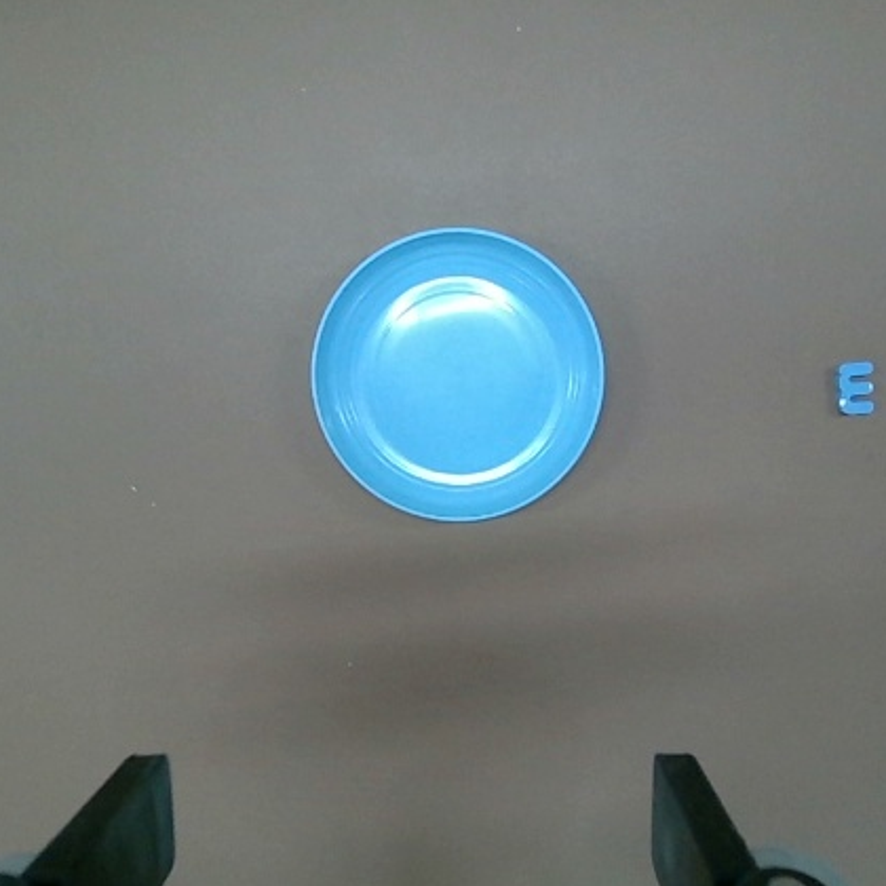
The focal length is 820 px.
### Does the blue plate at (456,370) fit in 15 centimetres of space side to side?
No.

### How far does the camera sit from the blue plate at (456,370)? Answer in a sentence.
The blue plate at (456,370) appears at a camera distance of 56.9 centimetres.

